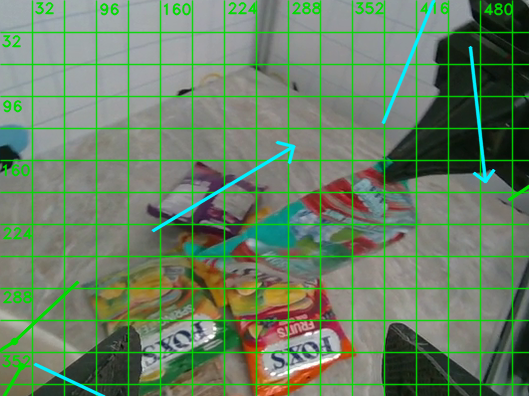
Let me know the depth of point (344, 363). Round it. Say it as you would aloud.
forty-seven centimetres
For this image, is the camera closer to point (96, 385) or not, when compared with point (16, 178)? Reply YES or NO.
YES
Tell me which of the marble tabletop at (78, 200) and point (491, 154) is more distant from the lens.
the marble tabletop at (78, 200)
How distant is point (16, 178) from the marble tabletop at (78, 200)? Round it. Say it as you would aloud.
eleven centimetres
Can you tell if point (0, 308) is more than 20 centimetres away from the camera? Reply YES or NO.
YES
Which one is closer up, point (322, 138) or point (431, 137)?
point (431, 137)
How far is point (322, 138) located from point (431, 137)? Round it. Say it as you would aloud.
fifty-seven centimetres
